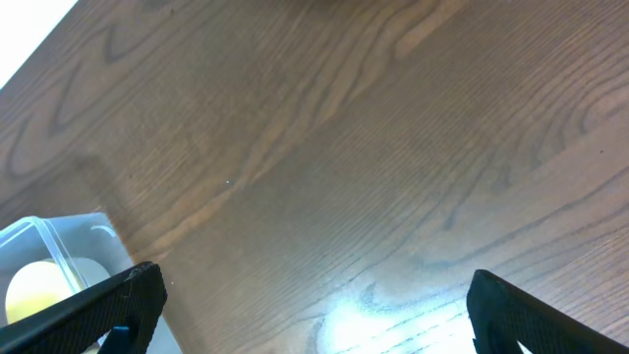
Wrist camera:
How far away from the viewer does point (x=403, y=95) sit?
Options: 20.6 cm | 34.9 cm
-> 34.9 cm
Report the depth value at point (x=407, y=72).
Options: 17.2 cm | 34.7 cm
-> 34.7 cm
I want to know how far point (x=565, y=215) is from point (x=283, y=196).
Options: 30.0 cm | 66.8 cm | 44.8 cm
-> 30.0 cm
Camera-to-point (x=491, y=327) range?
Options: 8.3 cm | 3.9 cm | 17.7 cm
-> 8.3 cm
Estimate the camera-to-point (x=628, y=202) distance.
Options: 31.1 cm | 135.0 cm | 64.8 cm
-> 31.1 cm
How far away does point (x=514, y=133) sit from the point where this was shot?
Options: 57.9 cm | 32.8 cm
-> 32.8 cm
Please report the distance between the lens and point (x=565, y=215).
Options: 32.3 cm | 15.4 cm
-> 32.3 cm
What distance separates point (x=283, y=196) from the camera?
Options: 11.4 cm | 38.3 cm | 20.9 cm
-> 38.3 cm
